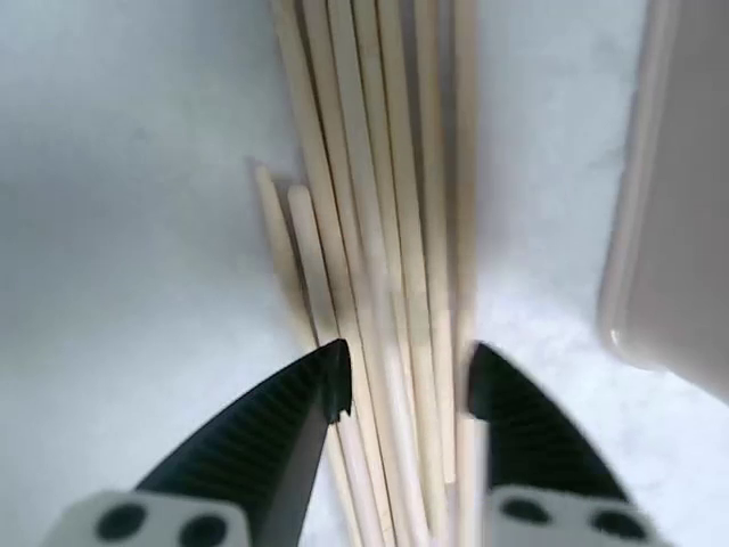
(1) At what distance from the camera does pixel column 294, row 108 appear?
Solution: 129 mm
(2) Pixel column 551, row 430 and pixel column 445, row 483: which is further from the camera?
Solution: pixel column 445, row 483
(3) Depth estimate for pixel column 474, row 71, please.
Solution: 133 mm
